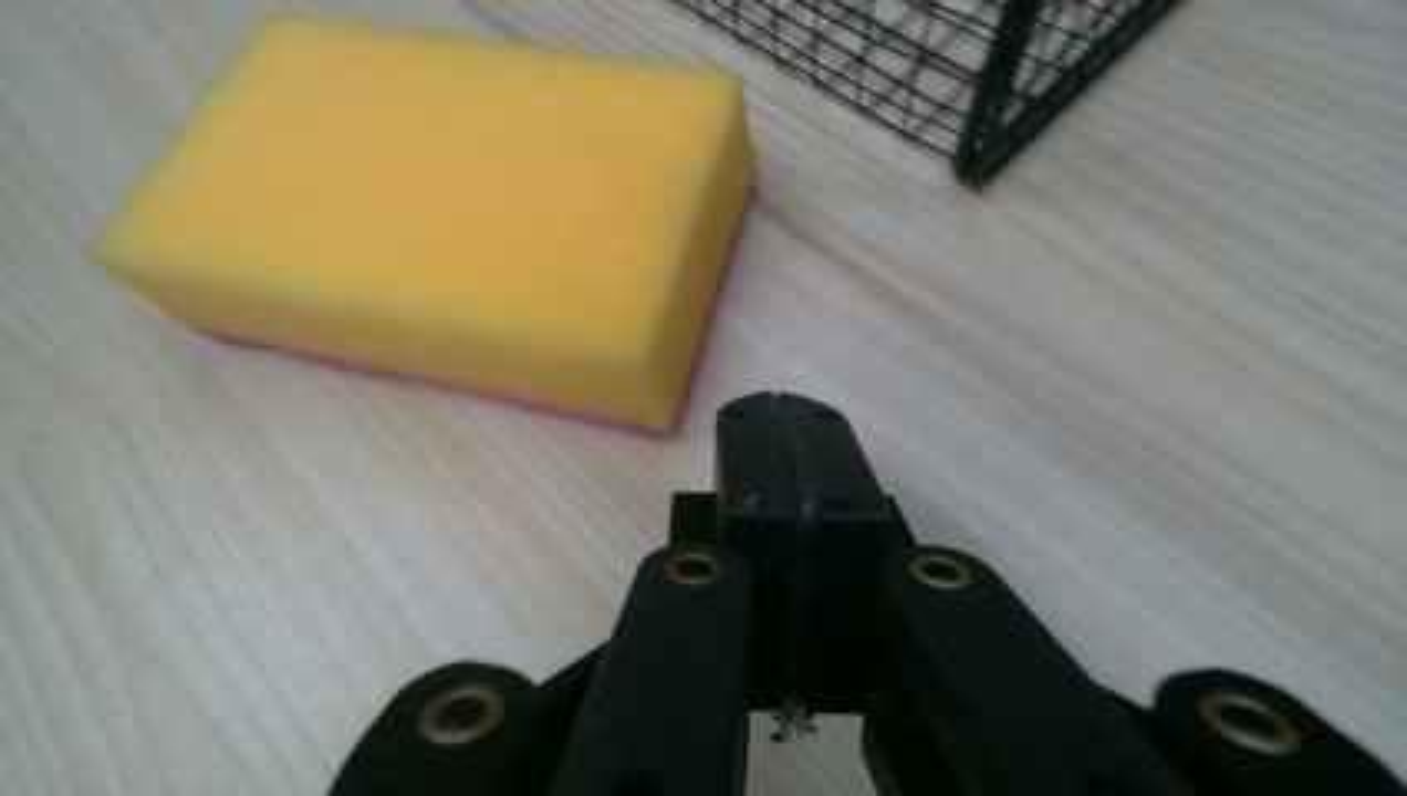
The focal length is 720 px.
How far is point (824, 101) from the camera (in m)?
0.17
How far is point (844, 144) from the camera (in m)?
0.17
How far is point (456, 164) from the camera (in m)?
0.14
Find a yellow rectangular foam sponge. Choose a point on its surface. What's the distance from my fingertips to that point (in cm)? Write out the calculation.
Where the fingertips would meet: pixel (759, 439), depth ≈ 11.2 cm
Yellow rectangular foam sponge: pixel (433, 207), depth ≈ 13.1 cm
Ahead = object depth - fingertip depth = 13.1 - 11.2 = 1.9 cm
Right of the fingertips ≈ -5.8 cm
Down from the fingertips ≈ -4.1 cm
Straight-line distance = √(ahead² + right² + down²) = √(1.9² + (-5.8)² + (-4.1)²) = 7.4 cm
